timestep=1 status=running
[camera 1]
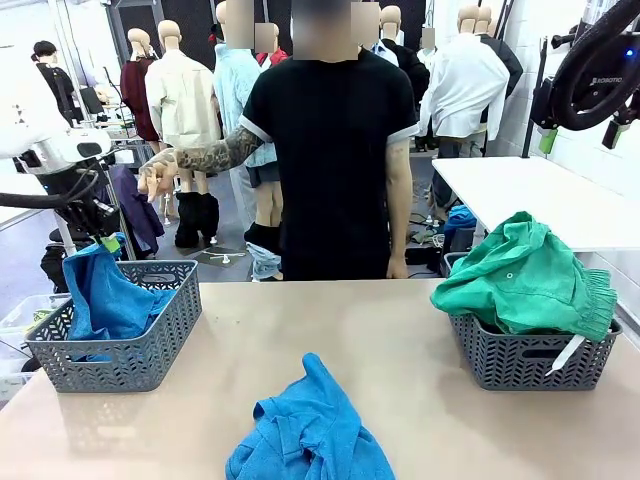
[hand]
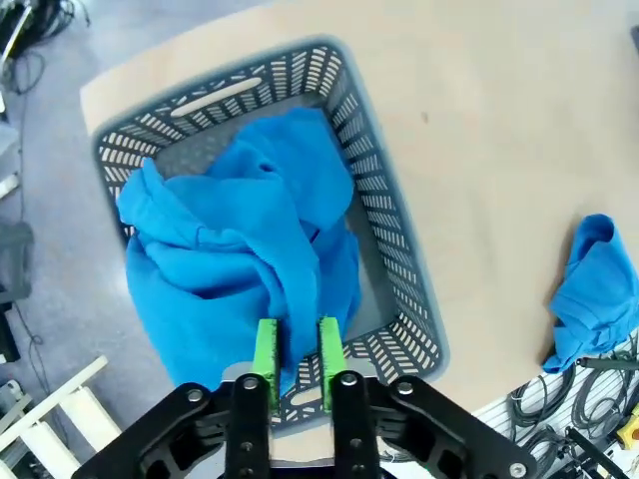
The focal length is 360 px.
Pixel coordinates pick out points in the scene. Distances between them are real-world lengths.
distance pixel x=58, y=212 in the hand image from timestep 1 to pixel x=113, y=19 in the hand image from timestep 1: 0.802 metres
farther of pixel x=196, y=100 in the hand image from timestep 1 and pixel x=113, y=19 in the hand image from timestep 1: Pixel x=113, y=19 in the hand image from timestep 1
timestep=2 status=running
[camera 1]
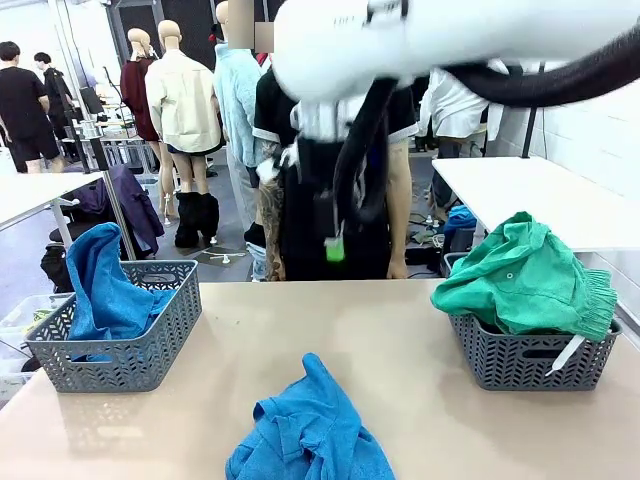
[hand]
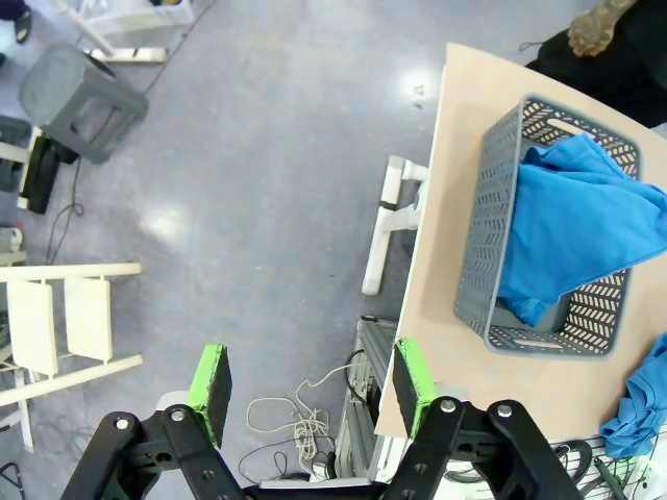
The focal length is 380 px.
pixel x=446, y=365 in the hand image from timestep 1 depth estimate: 0.292 metres
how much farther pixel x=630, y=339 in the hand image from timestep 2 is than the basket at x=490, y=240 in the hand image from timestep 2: 0.113 metres
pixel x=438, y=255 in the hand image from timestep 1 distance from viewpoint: 0.408 metres
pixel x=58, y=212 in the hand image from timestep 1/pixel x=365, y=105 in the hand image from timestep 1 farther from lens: Pixel x=58, y=212 in the hand image from timestep 1
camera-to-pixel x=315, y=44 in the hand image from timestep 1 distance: 0.245 metres
